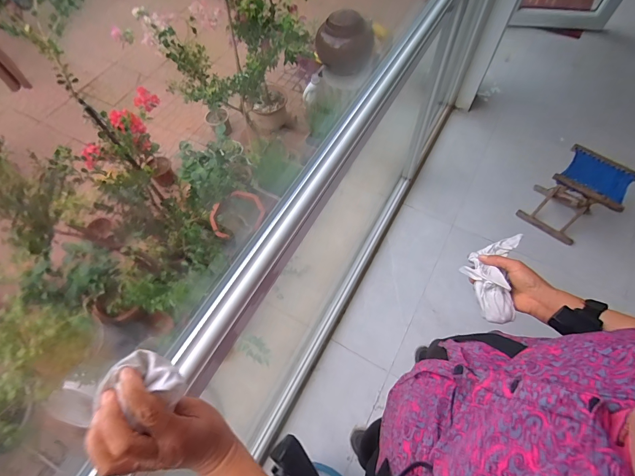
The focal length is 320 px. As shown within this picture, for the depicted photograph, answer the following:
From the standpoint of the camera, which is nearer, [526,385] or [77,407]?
[526,385]

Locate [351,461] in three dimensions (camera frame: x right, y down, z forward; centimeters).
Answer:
(13.5, 88.1, 126.6)

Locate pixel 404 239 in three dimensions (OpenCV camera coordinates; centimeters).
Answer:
(46.3, 0.5, 167.0)

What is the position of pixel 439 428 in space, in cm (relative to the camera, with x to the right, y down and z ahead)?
(15.1, 23.5, 39.1)

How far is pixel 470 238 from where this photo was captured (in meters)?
1.649

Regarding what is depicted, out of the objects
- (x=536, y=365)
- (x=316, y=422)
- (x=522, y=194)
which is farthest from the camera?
(x=522, y=194)

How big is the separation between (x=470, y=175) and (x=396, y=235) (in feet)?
2.031

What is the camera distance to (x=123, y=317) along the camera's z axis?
3.740ft

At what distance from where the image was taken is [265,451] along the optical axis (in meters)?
1.261

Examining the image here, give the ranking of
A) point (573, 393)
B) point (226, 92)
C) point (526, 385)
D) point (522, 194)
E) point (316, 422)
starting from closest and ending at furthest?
point (573, 393) → point (526, 385) → point (316, 422) → point (226, 92) → point (522, 194)

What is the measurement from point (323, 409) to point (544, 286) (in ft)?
3.695

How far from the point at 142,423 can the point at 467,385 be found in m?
0.363

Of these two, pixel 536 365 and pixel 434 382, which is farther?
pixel 434 382

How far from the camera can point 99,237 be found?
1.354 metres

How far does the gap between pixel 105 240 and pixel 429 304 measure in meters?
1.467

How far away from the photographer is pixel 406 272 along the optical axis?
162.2cm

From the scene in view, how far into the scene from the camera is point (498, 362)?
1.378 ft

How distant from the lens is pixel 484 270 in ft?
1.812

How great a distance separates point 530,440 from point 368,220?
1.604 meters

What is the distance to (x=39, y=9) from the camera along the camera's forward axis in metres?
0.867

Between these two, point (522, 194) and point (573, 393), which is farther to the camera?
point (522, 194)

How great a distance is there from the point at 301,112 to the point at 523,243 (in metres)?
1.879

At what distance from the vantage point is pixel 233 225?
6.199ft
